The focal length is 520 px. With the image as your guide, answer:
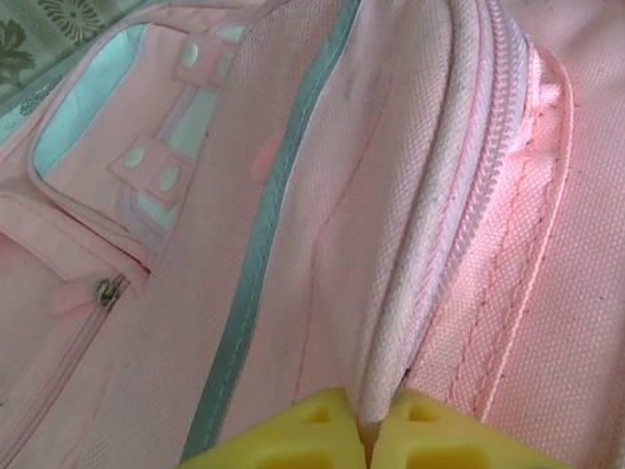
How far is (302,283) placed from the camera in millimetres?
120

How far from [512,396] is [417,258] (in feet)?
0.106

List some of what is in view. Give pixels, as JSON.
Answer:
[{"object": "small zip pocket", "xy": [47, 305]}]

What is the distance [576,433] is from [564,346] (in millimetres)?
15

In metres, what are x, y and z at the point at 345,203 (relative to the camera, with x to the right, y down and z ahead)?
(0.007, -0.007, 0.111)

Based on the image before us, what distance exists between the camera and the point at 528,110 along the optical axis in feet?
0.327

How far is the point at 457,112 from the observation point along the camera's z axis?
9.0 cm

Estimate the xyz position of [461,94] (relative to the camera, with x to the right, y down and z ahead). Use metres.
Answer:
(0.027, -0.025, 0.090)

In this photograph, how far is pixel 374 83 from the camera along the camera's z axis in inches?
4.30

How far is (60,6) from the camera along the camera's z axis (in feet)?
1.381

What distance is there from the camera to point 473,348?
0.095m

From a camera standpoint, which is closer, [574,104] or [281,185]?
[574,104]

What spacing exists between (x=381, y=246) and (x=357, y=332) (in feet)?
0.048

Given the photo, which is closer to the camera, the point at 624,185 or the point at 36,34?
the point at 624,185

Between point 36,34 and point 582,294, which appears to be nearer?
point 582,294

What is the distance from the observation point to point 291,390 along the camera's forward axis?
4.68 inches

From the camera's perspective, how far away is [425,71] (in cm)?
9.4
